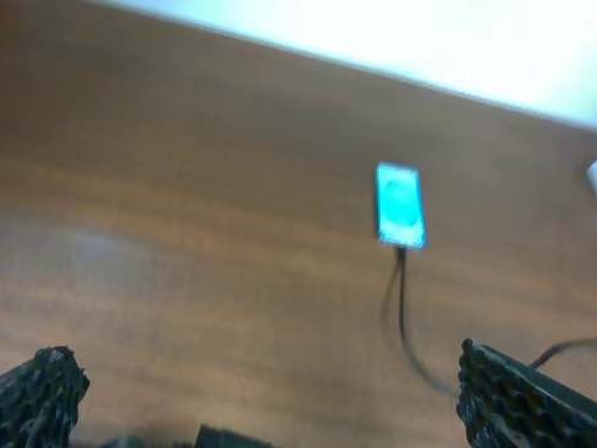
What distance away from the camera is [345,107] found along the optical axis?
0.740 m

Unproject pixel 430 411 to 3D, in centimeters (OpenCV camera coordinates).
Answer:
(14.9, 21.2, 46.3)

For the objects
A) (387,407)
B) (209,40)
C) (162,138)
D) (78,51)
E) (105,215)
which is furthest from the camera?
(209,40)

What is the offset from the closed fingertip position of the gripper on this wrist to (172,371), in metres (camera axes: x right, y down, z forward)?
(-0.126, 0.121, 0.320)

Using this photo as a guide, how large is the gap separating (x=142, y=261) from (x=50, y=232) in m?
0.117

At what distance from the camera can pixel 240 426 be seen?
403 mm

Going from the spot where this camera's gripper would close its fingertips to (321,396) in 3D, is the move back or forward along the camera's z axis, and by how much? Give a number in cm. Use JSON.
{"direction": "forward", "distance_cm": 34.6}

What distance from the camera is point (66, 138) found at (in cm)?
54.9

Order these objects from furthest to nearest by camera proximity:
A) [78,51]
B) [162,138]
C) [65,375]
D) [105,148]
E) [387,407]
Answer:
[78,51], [162,138], [105,148], [387,407], [65,375]

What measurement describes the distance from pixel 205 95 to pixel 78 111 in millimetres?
199

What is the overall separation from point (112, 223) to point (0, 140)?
20.8cm

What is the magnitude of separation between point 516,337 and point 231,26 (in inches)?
28.46

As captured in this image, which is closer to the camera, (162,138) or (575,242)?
(162,138)

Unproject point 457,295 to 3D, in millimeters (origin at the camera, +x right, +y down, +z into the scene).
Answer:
(215, 98, 564)

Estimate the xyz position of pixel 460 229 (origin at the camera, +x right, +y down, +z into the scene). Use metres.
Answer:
(0.249, 0.009, 0.636)

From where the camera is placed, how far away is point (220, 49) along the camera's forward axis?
753mm

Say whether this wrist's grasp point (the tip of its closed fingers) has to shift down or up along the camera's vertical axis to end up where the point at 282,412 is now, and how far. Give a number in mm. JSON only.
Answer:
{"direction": "down", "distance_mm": 164}

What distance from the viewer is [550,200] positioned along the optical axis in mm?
730

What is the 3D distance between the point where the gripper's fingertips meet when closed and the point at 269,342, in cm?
37.9

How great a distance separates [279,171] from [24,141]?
35.9 cm

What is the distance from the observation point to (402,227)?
601 millimetres

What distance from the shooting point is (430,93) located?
83.2cm

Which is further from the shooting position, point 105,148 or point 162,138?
point 162,138

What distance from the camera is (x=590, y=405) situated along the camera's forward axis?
6.8 cm

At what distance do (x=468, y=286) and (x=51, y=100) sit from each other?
66.7 cm

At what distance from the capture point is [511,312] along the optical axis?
0.570 m

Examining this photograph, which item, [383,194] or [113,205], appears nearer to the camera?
[113,205]
